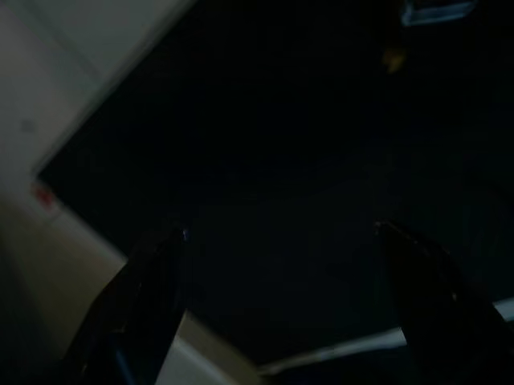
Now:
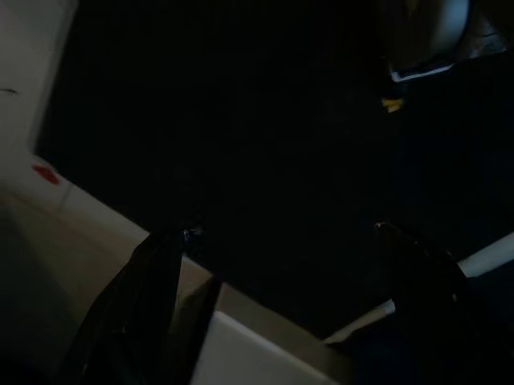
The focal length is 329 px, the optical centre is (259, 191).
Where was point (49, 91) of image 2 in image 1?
[68, 139]
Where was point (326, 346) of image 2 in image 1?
[259, 376]
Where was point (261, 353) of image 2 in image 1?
[205, 378]
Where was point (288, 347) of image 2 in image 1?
[228, 374]
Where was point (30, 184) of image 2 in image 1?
[26, 199]
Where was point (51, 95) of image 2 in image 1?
[69, 143]
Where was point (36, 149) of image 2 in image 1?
[40, 174]
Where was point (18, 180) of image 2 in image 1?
[13, 193]
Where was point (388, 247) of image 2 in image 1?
on the gripper
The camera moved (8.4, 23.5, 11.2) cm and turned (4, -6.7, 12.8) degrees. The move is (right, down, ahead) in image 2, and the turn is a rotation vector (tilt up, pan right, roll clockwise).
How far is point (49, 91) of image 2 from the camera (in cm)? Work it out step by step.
In image 1: (68, 139)
Lens distortion: small
With the camera's turn undone = (68, 139) rotated by (-4, 6.7, -12.8) degrees = (113, 201)
Shift in y = 201 - 91 = 110 px
Pixels from centre = 201 - 191 = 10 px
Depth = (focal length × move down - pixels from centre × move ahead) / shift = (329 × 23.5 - 10 × 11.2) / 110 = (7731.5 - 112) / 110 = 7619.5 / 110 = 69.3 cm
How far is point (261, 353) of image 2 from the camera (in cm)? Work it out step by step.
In image 1: (205, 378)
Lens distortion: small
With the camera's turn undone = (205, 378) rotated by (-4, 6.7, -12.8) degrees = (289, 412)
Shift in y = 412 - 353 = 59 px
Pixels from centre = 412 - 191 = 221 px
Depth = (focal length × move down - pixels from centre × move ahead) / shift = (329 × 23.5 - 221 × 11.2) / 59 = (7731.5 - 2475.2) / 59 = 5256.3 / 59 = 89.1 cm
